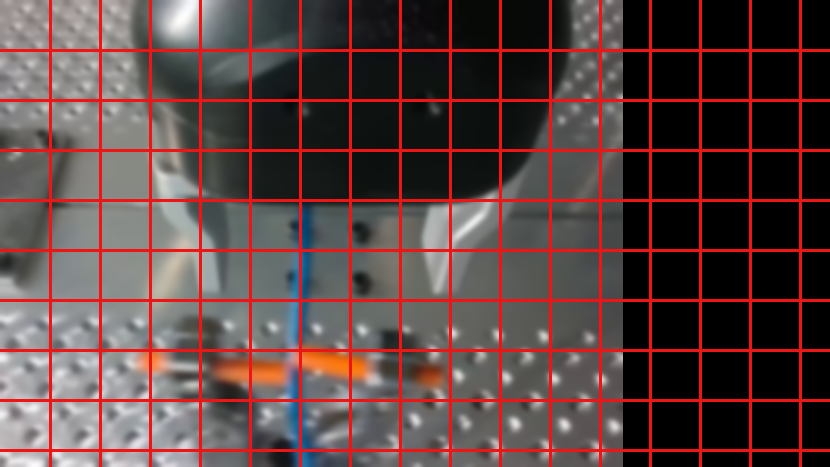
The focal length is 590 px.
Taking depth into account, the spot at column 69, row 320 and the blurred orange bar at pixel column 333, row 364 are 21.5 cm apart.
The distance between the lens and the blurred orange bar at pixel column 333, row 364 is 8.0 cm.
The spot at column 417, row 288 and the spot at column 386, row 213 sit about 4.7 cm from each other.
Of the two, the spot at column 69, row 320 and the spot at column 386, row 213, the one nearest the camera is the spot at column 69, row 320.
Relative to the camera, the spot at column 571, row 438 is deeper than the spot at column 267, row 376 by 16.0 cm.
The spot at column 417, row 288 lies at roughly 27.9 cm from the camera.
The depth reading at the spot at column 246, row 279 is 27.8 cm.
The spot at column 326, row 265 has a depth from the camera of 28.4 cm.
